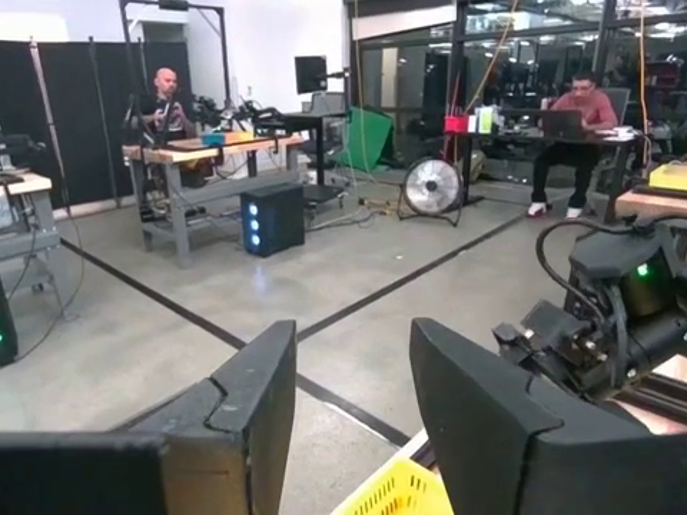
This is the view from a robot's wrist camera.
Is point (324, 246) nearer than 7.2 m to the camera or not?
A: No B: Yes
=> B: Yes
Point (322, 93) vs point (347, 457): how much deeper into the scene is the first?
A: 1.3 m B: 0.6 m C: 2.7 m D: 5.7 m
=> C: 2.7 m
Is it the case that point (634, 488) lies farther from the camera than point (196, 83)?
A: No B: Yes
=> A: No
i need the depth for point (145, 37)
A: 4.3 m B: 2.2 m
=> A: 4.3 m
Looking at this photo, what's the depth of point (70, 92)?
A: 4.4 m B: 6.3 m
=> A: 4.4 m
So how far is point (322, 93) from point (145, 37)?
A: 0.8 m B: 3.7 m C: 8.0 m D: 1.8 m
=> D: 1.8 m
